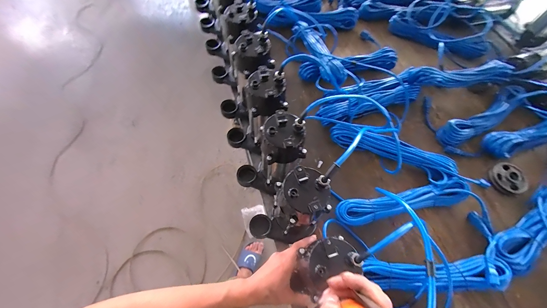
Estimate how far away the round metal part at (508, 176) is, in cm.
67.0
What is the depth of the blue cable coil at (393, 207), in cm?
62.1
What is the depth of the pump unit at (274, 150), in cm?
55.4
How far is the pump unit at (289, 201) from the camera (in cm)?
49.7
